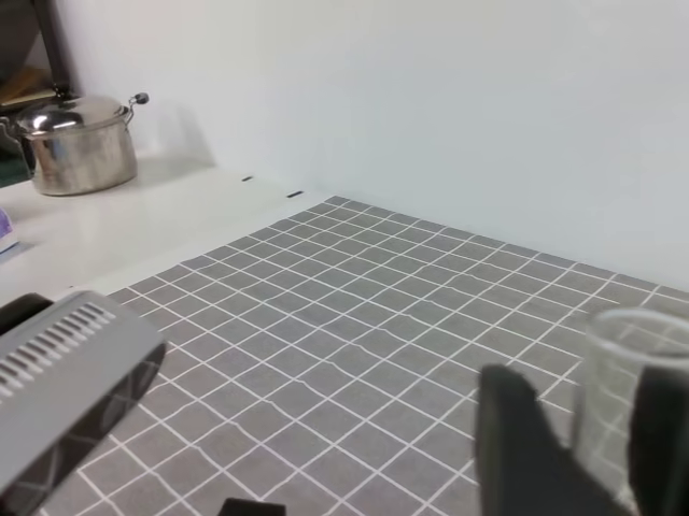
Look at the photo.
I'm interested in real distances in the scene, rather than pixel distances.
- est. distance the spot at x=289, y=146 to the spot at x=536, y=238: 0.469m
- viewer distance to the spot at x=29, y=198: 1.199m
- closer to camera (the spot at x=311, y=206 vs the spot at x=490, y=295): The spot at x=490, y=295
